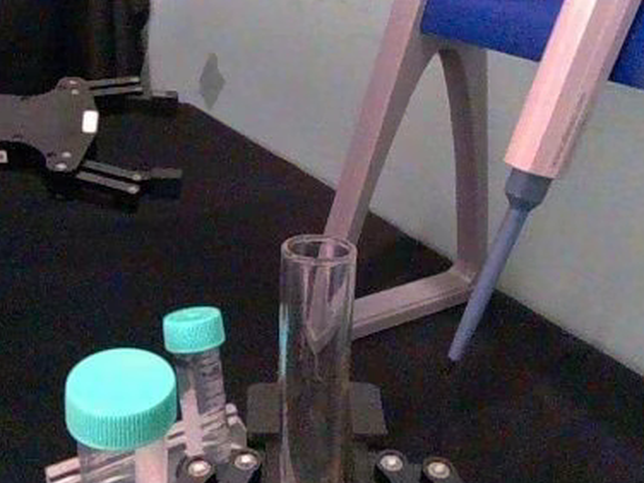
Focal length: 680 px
Looking at the spot at 456,96 and the test tube at 319,363, the one further back is the spot at 456,96.
In camera coordinates, the spot at 112,331 has a depth of 0.441 meters.
With the spot at 643,16 set to zero depth, the spot at 129,187 sits at 0.097 meters.
Looking at the spot at 141,480 and the spot at 298,144, the one further back is the spot at 298,144.
The test tube at 319,363 and the spot at 141,480 sit about 0.099 meters from each other.
The distance from the camera to the spot at 107,266 comes out to 0.514 meters.
The distance from the spot at 298,144 to the spot at 107,266 is 0.287 meters.
